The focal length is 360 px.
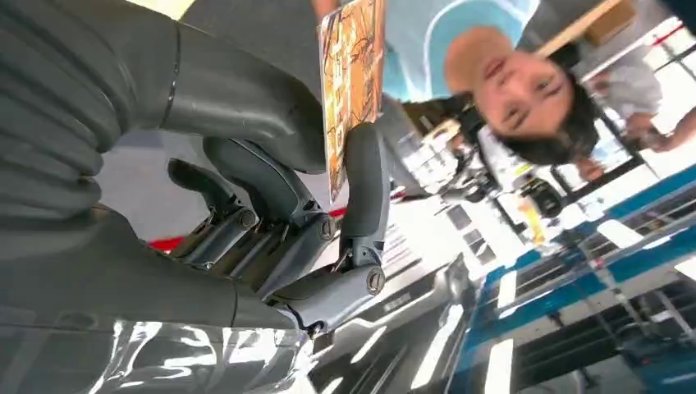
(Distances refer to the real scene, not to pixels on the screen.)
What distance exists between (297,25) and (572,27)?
1.642m

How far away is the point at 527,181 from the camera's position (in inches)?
75.60

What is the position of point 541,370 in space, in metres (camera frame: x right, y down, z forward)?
(1.557, 1.382, 2.843)

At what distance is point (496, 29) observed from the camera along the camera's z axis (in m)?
0.715

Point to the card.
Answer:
(350,86)

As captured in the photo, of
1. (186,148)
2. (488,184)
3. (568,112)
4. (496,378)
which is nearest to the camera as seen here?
(568,112)

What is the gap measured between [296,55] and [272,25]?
31.7 centimetres

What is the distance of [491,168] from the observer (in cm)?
196.5

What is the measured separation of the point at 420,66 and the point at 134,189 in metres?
2.166

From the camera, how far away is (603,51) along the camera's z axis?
93.75 inches

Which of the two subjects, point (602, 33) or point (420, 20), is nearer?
point (420, 20)

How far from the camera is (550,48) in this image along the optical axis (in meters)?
2.243

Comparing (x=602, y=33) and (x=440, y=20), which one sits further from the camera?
(x=602, y=33)

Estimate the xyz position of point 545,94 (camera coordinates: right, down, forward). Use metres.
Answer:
(0.355, -0.189, 0.636)

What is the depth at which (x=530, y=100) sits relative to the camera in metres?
0.648

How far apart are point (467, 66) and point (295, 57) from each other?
1586 mm

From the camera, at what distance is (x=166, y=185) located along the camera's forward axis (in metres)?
2.448

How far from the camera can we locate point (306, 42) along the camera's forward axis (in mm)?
2048
